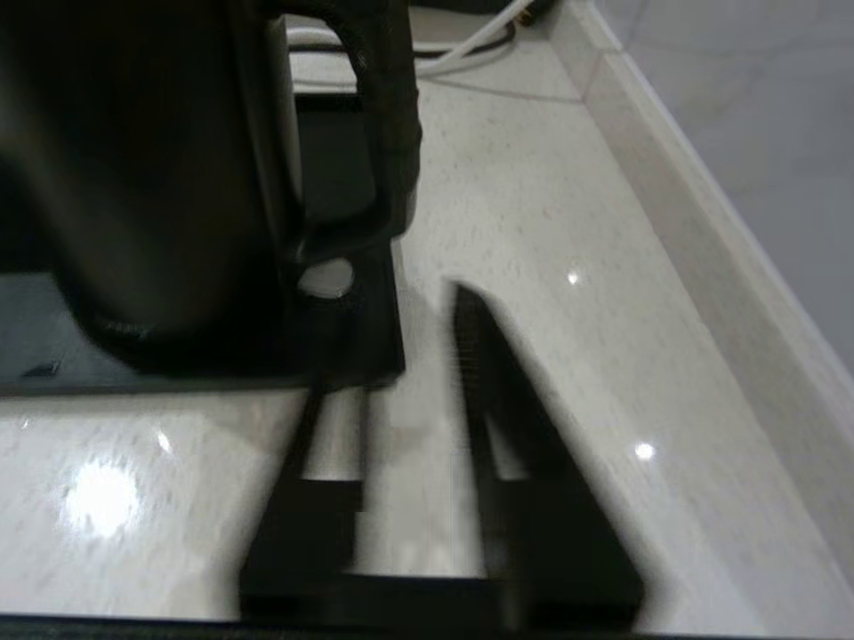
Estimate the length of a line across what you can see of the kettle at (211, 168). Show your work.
Real size: about 14.7 cm
Edge pixels: (3, 168), (418, 168)
Size in the image = 418 - 3 = 415 px
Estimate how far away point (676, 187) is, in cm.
35.2
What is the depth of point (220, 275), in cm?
25.0
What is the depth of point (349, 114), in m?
0.411
